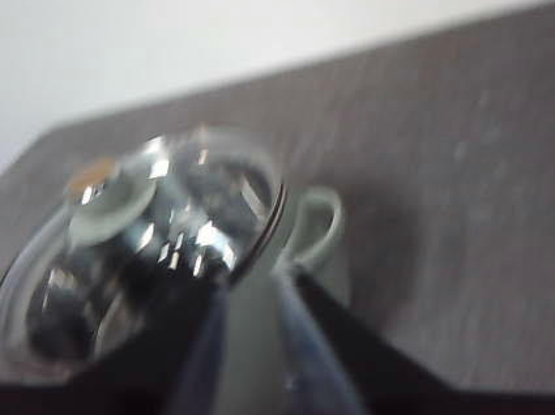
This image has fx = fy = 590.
For the fingertips to be even with the pale green knob @ (110, 201), the arm must advance 32.8 cm.
To grasp the pale green knob @ (110, 201), the jaws have to slide left.
Depth-wise, along the approach, the pot @ (264, 307) lies in front of the fingers by 19.8 cm.
